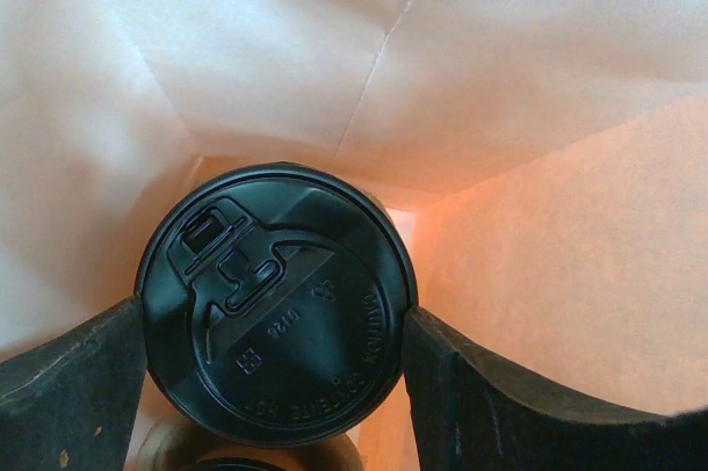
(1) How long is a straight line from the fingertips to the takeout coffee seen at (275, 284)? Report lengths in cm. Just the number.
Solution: 1.1
